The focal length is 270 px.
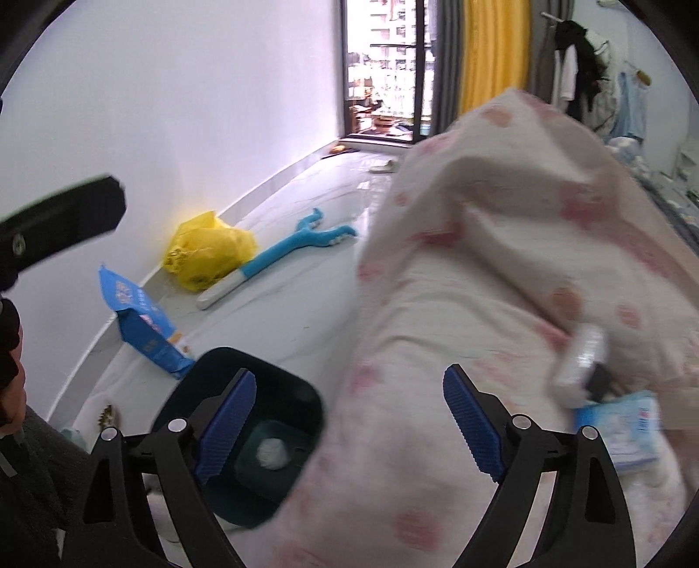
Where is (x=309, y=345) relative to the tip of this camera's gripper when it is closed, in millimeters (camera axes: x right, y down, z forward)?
(-106, 100, 576)

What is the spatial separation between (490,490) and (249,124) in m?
1.40

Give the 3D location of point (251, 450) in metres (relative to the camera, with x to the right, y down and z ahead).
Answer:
(-0.215, 0.344, 0.495)

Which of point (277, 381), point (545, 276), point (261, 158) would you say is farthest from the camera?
point (261, 158)

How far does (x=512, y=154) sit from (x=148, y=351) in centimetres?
76.1

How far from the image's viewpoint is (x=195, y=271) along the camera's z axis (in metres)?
0.78

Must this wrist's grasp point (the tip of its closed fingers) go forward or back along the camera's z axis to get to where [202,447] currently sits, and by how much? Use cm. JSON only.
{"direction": "back", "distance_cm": 6.9}

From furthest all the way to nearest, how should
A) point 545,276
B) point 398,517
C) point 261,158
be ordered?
point 261,158 → point 545,276 → point 398,517

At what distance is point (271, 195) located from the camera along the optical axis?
1.37 metres

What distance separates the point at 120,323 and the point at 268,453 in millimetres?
424

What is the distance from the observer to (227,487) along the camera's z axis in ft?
1.39

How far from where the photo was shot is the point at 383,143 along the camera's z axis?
190.3 cm

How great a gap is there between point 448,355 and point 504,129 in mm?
206

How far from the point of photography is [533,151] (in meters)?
0.17

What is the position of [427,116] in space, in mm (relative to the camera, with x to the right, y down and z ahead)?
(600, -1369, 1674)

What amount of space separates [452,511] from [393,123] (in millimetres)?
3061

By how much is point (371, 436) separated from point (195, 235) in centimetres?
90.2

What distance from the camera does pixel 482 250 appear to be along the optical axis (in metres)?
0.23

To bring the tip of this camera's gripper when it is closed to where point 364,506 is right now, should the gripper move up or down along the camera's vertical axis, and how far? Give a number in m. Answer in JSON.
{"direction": "down", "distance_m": 0.077}

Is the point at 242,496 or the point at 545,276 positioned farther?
the point at 242,496

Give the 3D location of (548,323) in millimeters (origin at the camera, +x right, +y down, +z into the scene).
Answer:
(168, 25, 179)

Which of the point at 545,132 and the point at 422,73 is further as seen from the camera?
the point at 422,73

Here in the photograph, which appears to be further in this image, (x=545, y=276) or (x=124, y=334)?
(x=124, y=334)

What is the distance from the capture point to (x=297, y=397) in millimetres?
391

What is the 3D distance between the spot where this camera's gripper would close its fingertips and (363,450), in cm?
5.7

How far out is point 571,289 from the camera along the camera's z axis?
0.16 m

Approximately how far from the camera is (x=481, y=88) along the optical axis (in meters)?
1.14
